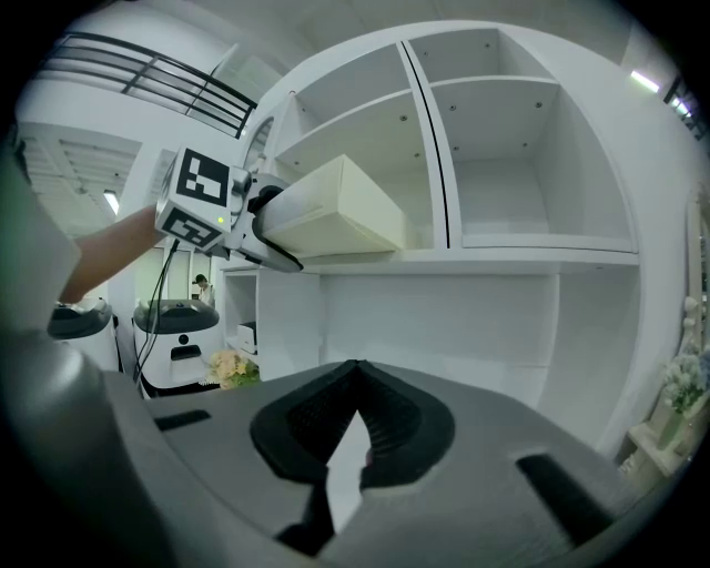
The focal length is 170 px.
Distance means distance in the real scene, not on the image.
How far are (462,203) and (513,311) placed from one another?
0.299 meters

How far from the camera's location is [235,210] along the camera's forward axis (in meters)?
0.155

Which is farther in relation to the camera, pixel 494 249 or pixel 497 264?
pixel 497 264

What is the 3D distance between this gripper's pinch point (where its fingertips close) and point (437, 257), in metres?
0.150

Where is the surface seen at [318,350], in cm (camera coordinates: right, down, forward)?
(-15.0, 27.4, 59.3)

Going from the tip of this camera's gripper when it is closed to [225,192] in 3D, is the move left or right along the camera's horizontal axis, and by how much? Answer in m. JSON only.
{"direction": "left", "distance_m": 0.124}

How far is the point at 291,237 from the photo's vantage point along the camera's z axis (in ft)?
0.608

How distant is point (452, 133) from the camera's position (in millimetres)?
284

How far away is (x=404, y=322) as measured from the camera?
443mm

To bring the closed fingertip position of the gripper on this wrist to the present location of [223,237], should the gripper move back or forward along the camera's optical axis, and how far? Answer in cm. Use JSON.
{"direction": "forward", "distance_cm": 3.0}

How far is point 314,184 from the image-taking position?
137 mm

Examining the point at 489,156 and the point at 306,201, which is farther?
the point at 489,156

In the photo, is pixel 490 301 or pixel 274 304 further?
pixel 274 304

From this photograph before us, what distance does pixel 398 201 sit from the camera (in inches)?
17.97

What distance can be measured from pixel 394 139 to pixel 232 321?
2.536 ft

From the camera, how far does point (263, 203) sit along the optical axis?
206mm

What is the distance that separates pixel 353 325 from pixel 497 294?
413mm

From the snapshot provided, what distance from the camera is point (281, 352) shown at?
1.395 ft

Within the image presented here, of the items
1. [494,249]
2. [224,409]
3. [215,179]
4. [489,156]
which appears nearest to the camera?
[224,409]

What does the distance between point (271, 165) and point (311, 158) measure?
4.51 inches

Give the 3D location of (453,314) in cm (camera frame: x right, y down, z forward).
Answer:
(23.7, 9.3, 38.2)

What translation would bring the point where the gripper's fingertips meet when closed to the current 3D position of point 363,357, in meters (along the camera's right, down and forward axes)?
(0.021, 0.201, 0.393)

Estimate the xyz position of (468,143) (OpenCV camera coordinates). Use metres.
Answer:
(0.271, -0.330, 0.301)

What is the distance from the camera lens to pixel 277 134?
0.385m

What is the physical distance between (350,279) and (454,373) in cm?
40.6

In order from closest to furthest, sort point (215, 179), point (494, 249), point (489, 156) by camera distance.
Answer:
point (215, 179)
point (494, 249)
point (489, 156)

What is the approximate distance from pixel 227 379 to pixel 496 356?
0.672 metres
